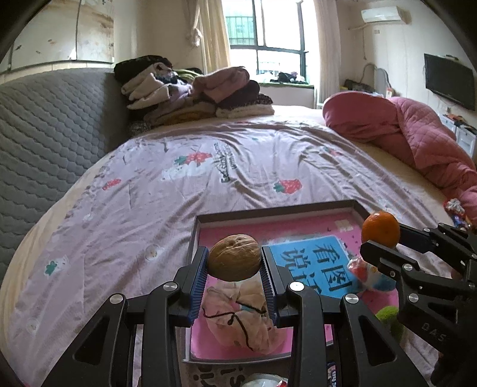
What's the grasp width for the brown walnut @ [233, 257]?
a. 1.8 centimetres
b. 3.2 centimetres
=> b. 3.2 centimetres
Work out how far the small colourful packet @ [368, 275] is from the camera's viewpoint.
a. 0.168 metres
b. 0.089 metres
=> a. 0.168 metres
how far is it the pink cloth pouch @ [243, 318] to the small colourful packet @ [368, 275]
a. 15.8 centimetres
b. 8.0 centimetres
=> a. 15.8 centimetres
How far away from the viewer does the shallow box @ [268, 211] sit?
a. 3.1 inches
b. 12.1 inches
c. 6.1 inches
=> b. 12.1 inches
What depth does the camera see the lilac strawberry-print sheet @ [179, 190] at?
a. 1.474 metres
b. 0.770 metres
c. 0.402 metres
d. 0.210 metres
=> c. 0.402 metres
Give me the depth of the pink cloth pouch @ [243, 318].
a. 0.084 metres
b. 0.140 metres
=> b. 0.140 metres
